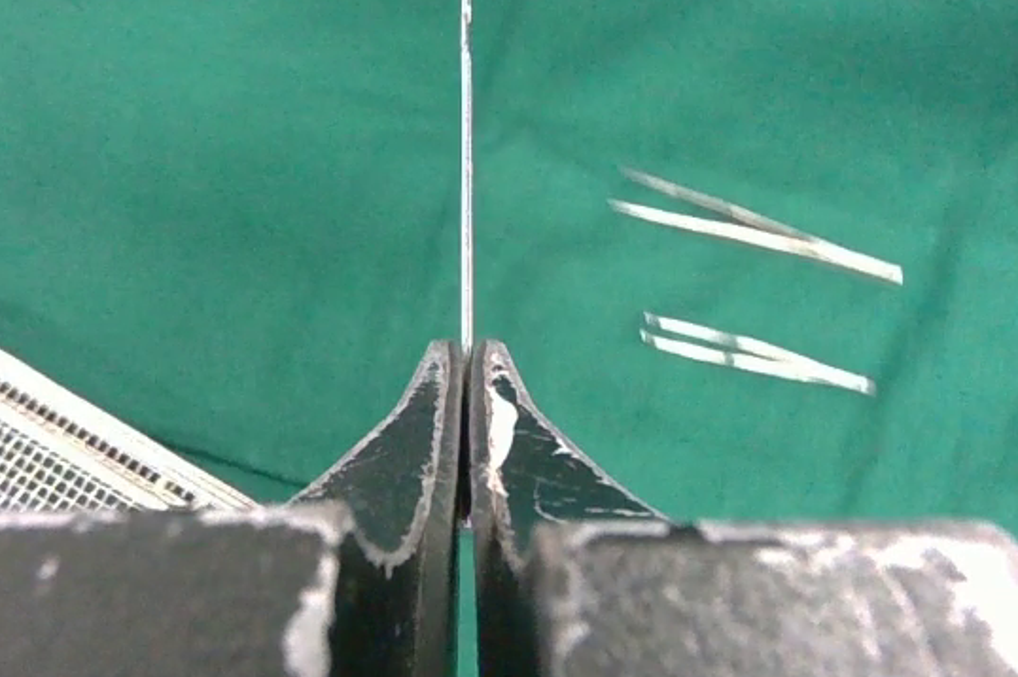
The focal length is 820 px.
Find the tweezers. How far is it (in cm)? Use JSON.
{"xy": [718, 348], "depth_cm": 35.0}
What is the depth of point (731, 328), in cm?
35.3
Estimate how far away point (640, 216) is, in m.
0.369
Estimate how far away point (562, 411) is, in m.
0.338
